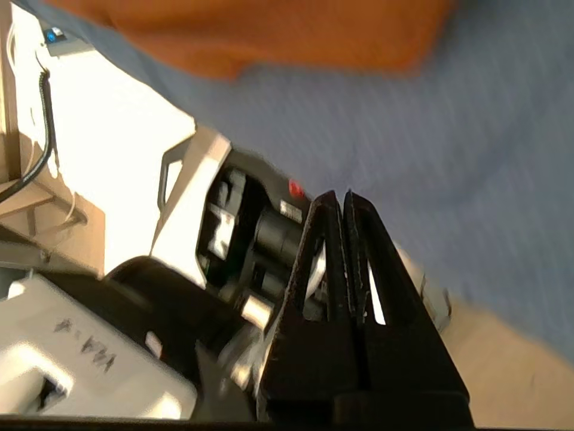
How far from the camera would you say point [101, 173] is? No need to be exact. Looks like 132 cm.
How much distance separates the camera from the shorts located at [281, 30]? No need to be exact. Its depth is about 17 cm.
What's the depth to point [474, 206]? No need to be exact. That's 17 cm.
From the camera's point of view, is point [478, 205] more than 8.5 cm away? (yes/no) yes
